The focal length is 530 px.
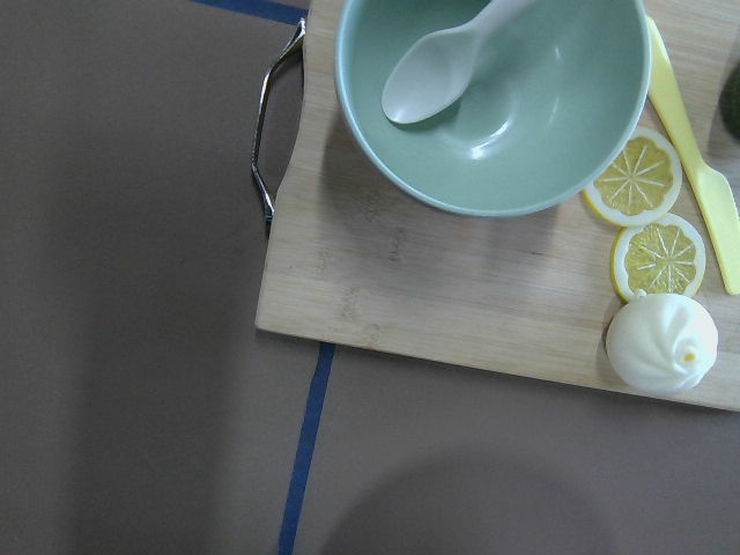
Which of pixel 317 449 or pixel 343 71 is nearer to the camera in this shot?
pixel 343 71

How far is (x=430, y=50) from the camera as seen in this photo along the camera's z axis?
262 mm

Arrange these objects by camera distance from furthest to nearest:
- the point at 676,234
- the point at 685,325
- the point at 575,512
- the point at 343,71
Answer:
the point at 575,512
the point at 676,234
the point at 685,325
the point at 343,71

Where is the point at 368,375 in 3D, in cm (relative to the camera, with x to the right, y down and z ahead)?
(-0.1, 6.0, 32.1)

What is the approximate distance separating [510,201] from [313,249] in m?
0.11

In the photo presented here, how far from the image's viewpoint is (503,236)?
0.31 meters

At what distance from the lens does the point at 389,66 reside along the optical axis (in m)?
0.27

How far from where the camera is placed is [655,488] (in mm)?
342

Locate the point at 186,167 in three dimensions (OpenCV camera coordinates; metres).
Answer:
(-0.105, -0.062, 0.304)

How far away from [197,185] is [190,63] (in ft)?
0.22

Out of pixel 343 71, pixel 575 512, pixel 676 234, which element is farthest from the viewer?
pixel 575 512

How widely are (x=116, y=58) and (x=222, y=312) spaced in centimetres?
15.4

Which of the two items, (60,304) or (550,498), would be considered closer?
(60,304)

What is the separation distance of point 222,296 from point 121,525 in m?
0.15

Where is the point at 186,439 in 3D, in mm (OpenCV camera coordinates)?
(-109, 98, 317)

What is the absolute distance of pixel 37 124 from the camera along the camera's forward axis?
11.67 inches

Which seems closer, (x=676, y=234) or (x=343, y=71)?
(x=343, y=71)

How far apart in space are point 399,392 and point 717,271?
0.21 m

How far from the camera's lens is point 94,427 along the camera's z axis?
1.026 ft

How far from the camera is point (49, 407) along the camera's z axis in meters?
0.31

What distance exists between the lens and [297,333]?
30.6 cm

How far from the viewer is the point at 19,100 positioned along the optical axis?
295mm

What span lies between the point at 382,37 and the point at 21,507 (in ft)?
1.10
